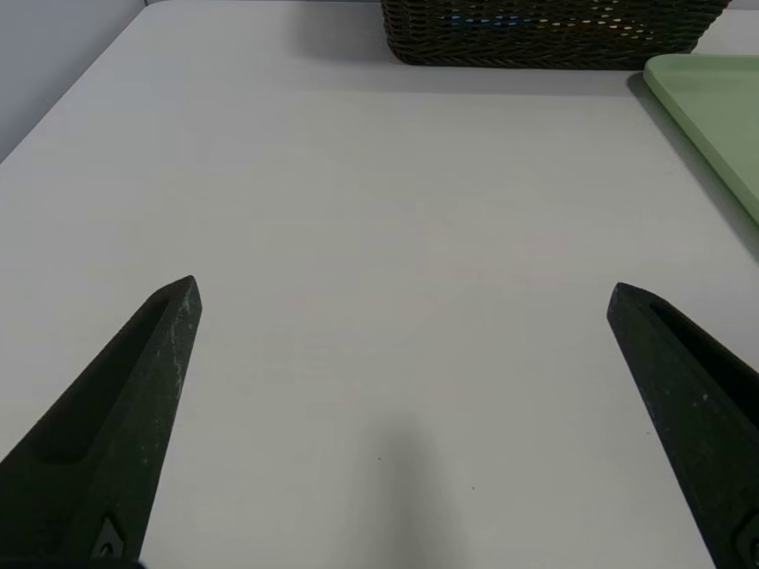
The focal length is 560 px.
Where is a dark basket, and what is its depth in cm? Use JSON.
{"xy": [484, 32], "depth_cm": 40.9}
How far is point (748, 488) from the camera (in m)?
0.08
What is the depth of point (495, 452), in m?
0.20
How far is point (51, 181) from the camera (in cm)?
32.0
